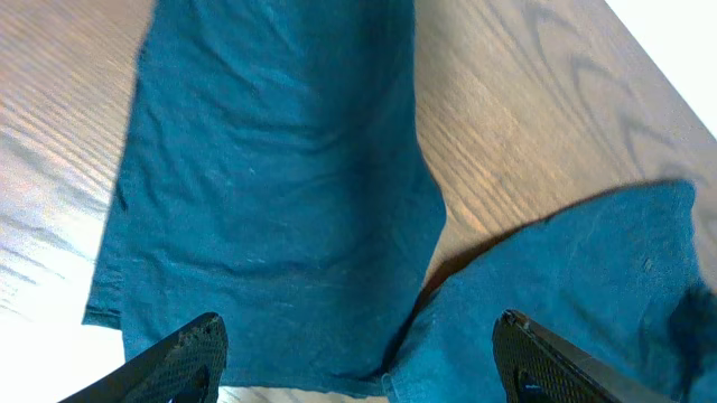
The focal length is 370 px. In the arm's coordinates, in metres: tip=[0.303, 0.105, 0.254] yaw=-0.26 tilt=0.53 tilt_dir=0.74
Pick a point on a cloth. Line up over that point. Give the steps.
Cloth: at (275, 224)
Spot straight below the gripper: (275, 232)
Gap right in the picture ≈ 0.000 m
Gap up in the picture ≈ 0.008 m
Picture right, in the arm's axes = (cos(yaw), sin(yaw)) = (cos(-0.26), sin(-0.26)) = (0.966, -0.257)
Picture up, in the arm's axes = (-sin(yaw), cos(yaw)) = (0.257, 0.966)
Move = gap right * picture right + gap up * picture up = 0.000 * (0.966, -0.257) + 0.008 * (0.257, 0.966) = (0.002, 0.008) m
Target = tip + move = (0.303, 0.105) + (0.002, 0.008) = (0.305, 0.113) m
Distance to move = sqrt(0.002^2 + 0.008^2) = 0.008 m
Lined up before the move (within 0.02 m)? 0.008 < 0.02, so yes
